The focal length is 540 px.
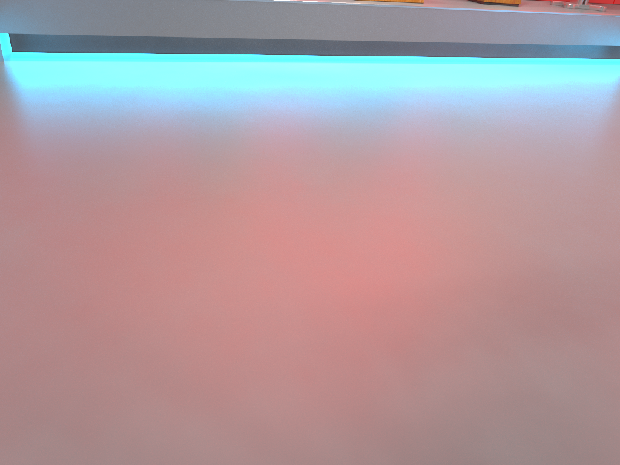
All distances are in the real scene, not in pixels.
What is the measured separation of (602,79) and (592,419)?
2.36 m

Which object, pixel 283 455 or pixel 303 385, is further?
pixel 303 385

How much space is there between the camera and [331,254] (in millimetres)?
888

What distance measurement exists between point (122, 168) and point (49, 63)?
115 centimetres

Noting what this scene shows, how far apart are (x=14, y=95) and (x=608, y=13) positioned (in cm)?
286

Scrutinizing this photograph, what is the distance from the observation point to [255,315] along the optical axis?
0.73m

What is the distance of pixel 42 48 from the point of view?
7.23 ft

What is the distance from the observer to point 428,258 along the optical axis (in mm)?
898

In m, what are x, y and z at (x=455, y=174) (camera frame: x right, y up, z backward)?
(0.34, 0.14, -1.26)

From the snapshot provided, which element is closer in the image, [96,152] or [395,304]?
[395,304]

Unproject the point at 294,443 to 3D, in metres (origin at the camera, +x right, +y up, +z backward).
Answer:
(-0.02, -0.21, -0.54)

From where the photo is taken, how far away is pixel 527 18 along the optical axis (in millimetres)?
2598

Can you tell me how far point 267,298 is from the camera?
0.76 m

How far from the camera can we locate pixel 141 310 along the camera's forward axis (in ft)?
2.37

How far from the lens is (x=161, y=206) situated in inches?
39.6

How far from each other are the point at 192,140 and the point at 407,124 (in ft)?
2.13

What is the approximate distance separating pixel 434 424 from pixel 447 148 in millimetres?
984

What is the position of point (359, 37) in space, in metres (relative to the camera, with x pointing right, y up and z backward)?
(0.22, 0.87, -2.39)

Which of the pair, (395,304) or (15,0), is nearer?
(395,304)

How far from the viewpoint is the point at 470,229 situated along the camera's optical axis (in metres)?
1.01

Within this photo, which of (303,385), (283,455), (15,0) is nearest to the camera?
(283,455)

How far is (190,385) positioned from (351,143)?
0.94 meters

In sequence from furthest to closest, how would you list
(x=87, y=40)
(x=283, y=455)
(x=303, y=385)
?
(x=87, y=40), (x=303, y=385), (x=283, y=455)
